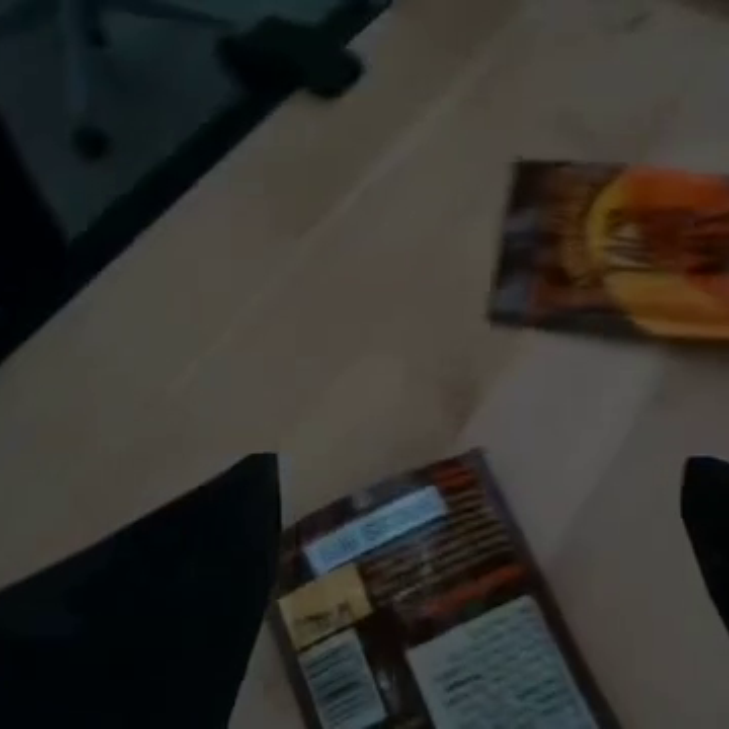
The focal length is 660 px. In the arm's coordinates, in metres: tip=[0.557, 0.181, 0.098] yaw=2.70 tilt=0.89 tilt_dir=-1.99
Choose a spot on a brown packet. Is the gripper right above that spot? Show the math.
Brown packet: at (426, 610)
Going straight down, the gripper lands at: (477, 589)
Error right in the picture ~ -0.014 m
Error up in the picture ~ -0.006 m
Picture right, in the arm's axes = (cos(yaw), sin(yaw)) = (cos(2.70), sin(2.70)) = (-0.904, 0.427)
Picture up, in the arm's axes = (-sin(yaw), cos(yaw)) = (-0.427, -0.904)
Move = error right * picture right + error up * picture up = -0.014 * (-0.904, 0.427) + (-0.006) * (-0.427, -0.904) = (0.015, -0.001) m
New position = tip + move = (0.557, 0.181) + (0.015, -0.001) = (0.572, 0.180) m
Length of the move = sqrt(0.015**2 + (-0.001)**2) = 0.015 m
Lined up (within 0.02 m)? 0.015 < 0.02, so yes
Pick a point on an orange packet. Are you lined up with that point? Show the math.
Orange packet: at (679, 252)
Going straight down, the gripper lands at: (477, 589)
Error right in the picture ~ 0.077 m
Error up in the picture ~ 0.118 m
Picture right, in the arm's axes = (cos(yaw), sin(yaw)) = (cos(2.70), sin(2.70)) = (-0.904, 0.427)
Picture up, in the arm's axes = (-sin(yaw), cos(yaw)) = (-0.427, -0.904)
Move = error right * picture right + error up * picture up = 0.077 * (-0.904, 0.427) + 0.118 * (-0.427, -0.904) = (-0.120, -0.074) m
New position = tip + move = (0.557, 0.181) + (-0.120, -0.074) = (0.437, 0.107) m
Length of the move = sqrt((-0.120)**2 + (-0.074)**2) = 0.141 m
Lined up (within 0.02 m)? 0.141 >= 0.02, so no
